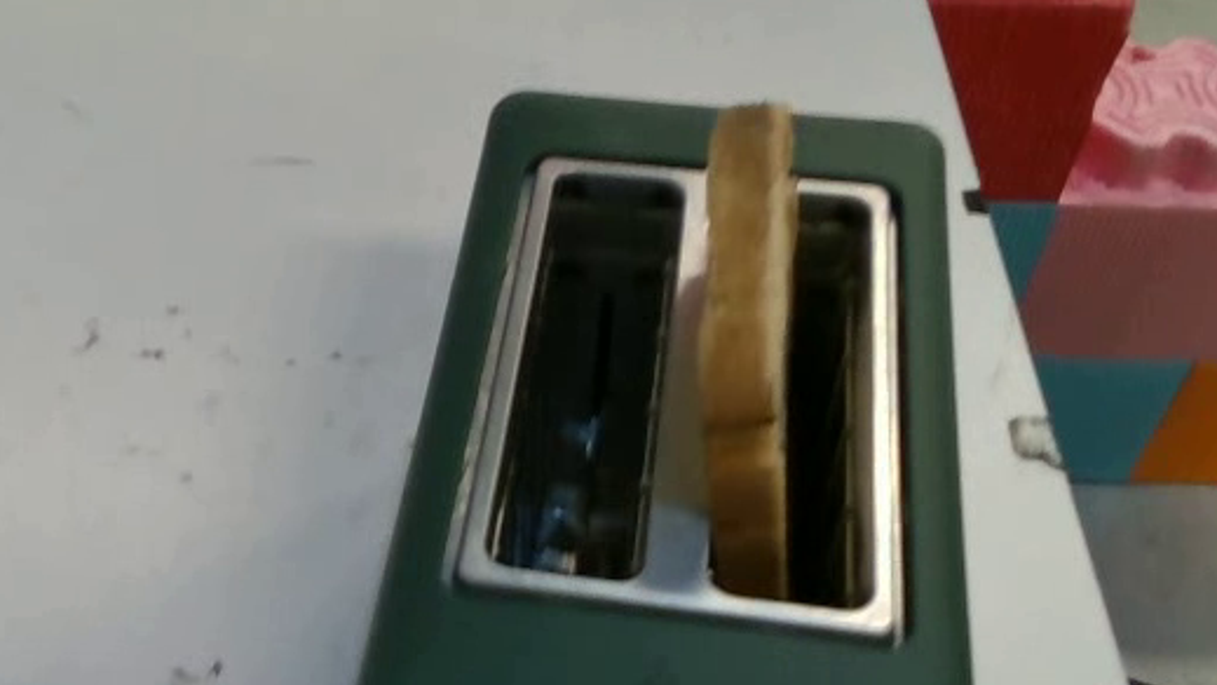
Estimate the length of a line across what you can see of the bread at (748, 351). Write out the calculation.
Physical size ≈ 1.8 cm
Edges: (699, 350), (786, 352)
Size in the image = √((786 − 699)² + (352 − 350)²) = 87 px
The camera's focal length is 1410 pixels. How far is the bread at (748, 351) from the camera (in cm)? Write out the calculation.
Depth = focal length × physical size ÷ size in the image = 1410 × 1.8 ÷ 87 = 29.2 cm
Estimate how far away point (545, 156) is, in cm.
39.1
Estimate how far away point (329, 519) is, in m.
0.518
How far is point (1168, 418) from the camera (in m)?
1.157
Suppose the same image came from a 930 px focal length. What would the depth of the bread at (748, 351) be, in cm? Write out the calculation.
Depth = focal length × physical size ÷ size in the image = 930 × 1.8 ÷ 87 = 19.2 cm
